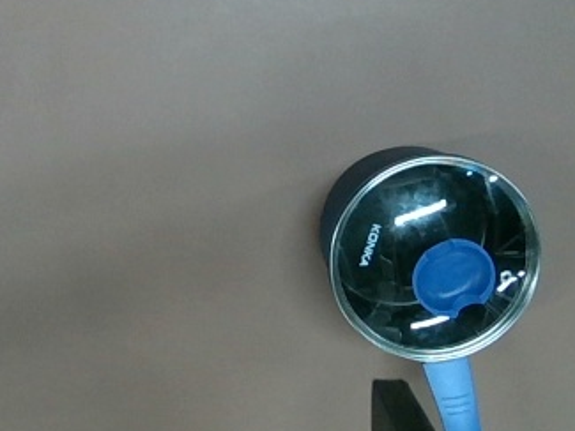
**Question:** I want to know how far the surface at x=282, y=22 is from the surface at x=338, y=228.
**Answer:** 19.0 cm

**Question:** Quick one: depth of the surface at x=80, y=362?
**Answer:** 64.7 cm

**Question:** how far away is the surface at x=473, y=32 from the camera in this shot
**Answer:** 61.8 cm

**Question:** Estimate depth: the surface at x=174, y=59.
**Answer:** 59.6 cm

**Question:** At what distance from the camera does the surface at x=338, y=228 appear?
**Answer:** 57.7 cm

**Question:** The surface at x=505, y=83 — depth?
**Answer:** 63.2 cm

